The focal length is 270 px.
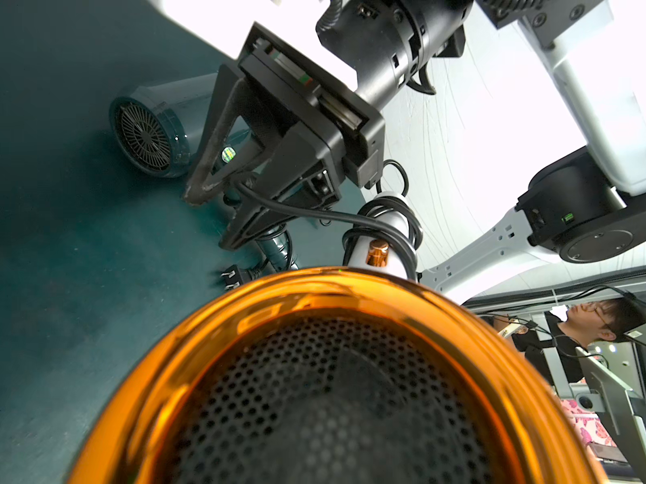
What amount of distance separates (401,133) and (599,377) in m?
0.692

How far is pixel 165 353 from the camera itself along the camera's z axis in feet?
0.244

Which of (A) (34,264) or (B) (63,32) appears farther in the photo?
(B) (63,32)

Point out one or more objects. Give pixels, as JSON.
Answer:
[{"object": "cord", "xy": [316, 213]}]

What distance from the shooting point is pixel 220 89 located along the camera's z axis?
141mm

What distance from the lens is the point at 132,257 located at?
9.09 inches

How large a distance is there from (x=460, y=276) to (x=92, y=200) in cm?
44.3

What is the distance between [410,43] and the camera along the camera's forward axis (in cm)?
15.3

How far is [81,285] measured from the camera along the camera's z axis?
0.656ft

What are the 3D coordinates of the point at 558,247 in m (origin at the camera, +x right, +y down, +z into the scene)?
(0.262, 0.006, 0.295)

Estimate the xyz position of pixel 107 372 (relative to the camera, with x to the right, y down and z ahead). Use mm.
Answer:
(-153, 87, 200)

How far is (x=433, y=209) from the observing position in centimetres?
71.9

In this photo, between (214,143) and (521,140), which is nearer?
(214,143)

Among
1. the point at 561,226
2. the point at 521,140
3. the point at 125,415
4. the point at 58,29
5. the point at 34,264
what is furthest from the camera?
the point at 521,140

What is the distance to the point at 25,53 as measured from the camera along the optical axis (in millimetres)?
205

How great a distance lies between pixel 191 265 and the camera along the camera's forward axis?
0.271 meters

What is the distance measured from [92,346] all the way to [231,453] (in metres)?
0.195

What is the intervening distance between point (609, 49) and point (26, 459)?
0.394 metres
